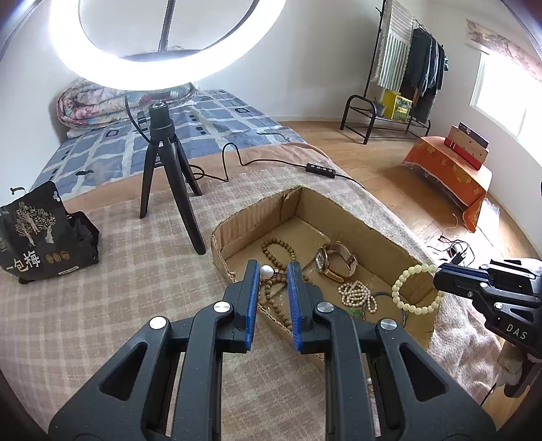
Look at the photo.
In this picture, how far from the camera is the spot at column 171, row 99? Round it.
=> Approx. 80 cm.
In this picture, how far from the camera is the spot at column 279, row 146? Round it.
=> Approx. 55 cm.
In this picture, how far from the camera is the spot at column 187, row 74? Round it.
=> Approx. 17 cm.
